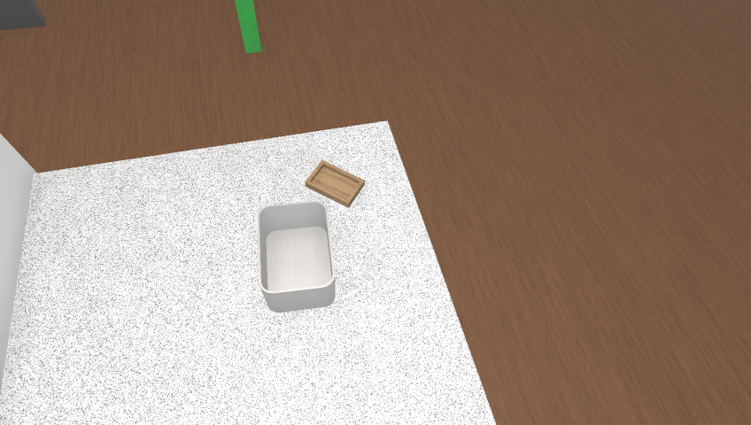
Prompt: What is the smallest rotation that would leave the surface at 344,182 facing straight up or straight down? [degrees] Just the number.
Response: 1

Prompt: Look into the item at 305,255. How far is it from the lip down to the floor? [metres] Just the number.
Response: 0.094

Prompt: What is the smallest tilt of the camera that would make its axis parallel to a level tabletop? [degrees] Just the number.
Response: 58

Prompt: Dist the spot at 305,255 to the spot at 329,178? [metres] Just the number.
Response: 0.198

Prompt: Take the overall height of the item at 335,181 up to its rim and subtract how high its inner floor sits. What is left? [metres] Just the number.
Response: 0.010

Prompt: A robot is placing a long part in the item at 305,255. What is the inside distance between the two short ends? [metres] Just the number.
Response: 0.176

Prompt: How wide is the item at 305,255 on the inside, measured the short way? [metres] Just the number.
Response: 0.126

